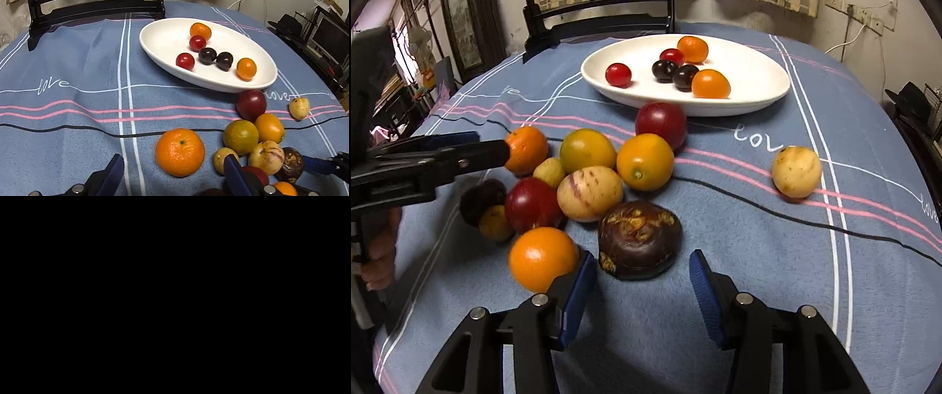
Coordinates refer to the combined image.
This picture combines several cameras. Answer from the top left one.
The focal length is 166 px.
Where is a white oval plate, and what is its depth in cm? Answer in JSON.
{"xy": [162, 49], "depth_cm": 27.6}
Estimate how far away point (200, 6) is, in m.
0.500
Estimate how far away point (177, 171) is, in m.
0.133
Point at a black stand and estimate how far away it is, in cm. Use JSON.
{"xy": [98, 3], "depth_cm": 32.0}
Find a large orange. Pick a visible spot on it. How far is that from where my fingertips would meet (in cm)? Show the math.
Where the fingertips would meet: at (172, 155), depth: about 13.1 cm
Large orange: at (180, 152), depth: about 13.3 cm
Ahead = object depth - fingertip depth = 13.3 - 13.1 = 0.2 cm
Right of the fingertips: about 0.6 cm
Down from the fingertips: about -0.2 cm
Distance = sqrt(ahead^2 + right^2 + down^2) = sqrt(0.2^2 + 0.6^2 + (-0.2)^2) = 0.7 cm
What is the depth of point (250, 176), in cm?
8.5
